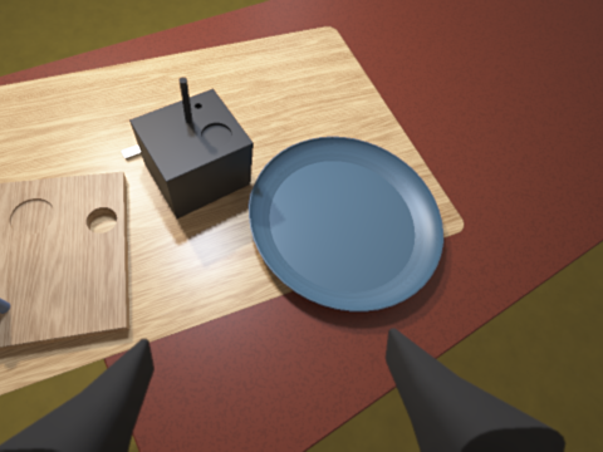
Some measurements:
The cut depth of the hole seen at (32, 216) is 0.3 cm.
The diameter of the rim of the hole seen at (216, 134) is 3.1 cm.
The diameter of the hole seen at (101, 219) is 3.1 cm.
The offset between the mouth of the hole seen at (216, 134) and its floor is 0.4 cm.
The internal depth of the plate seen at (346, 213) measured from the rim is 1.8 cm.
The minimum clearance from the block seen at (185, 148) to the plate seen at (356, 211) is 0.8 cm.
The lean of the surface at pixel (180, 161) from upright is 90 degrees.
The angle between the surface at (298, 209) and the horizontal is 0 degrees.
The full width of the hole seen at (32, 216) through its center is 4.3 cm.
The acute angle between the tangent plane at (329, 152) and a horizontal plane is 30 degrees.
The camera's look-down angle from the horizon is 61 degrees.
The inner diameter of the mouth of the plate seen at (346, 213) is 21.4 cm.
